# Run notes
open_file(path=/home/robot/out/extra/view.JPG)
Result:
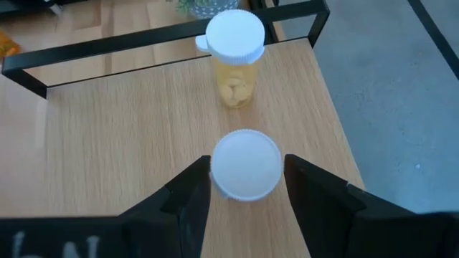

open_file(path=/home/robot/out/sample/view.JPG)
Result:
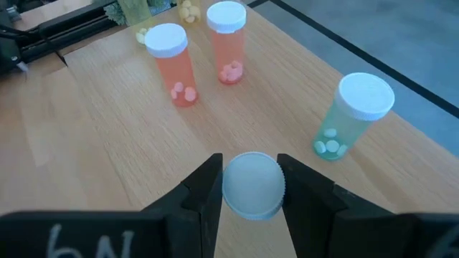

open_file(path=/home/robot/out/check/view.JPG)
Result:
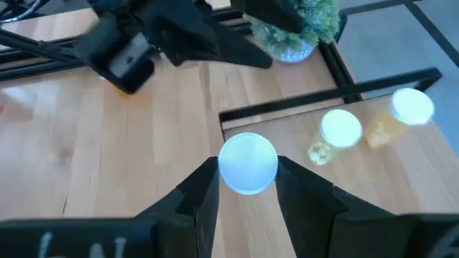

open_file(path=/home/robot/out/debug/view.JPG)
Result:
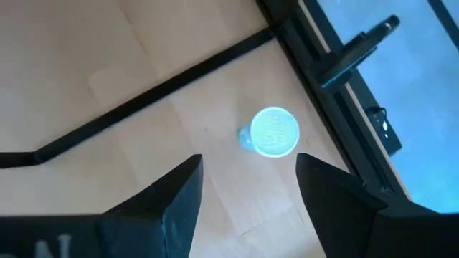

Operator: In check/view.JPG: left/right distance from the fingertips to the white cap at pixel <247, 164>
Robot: Should be 0.002 m to the left.
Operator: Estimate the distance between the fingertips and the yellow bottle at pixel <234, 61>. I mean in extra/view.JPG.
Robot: About 0.051 m.
